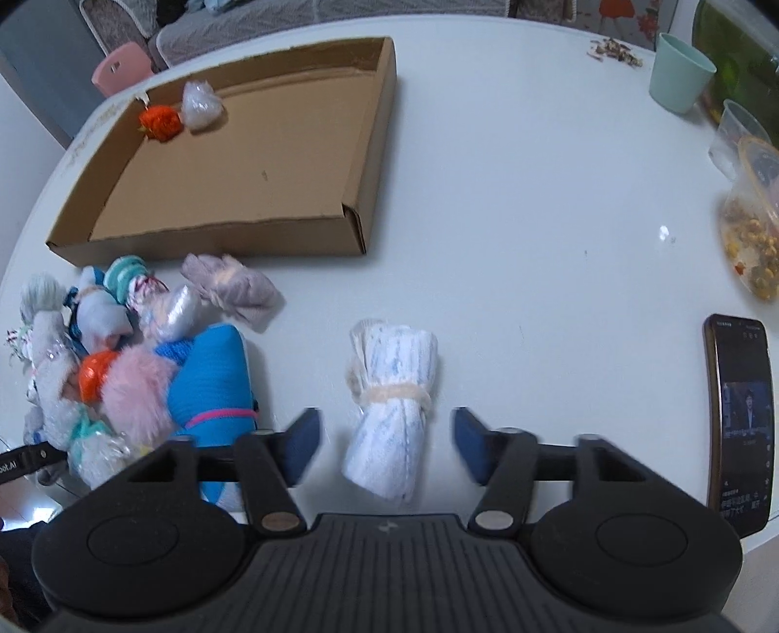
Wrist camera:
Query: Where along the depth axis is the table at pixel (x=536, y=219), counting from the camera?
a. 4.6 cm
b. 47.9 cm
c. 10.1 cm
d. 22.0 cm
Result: d
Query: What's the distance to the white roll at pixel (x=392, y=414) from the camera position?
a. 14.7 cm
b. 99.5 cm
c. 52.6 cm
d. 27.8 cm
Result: a
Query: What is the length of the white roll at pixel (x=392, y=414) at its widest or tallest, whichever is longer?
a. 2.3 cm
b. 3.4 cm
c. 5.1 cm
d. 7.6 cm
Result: d
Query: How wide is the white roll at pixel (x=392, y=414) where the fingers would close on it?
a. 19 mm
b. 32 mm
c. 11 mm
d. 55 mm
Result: b
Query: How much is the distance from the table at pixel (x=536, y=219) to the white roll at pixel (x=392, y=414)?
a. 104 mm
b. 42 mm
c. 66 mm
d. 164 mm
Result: d
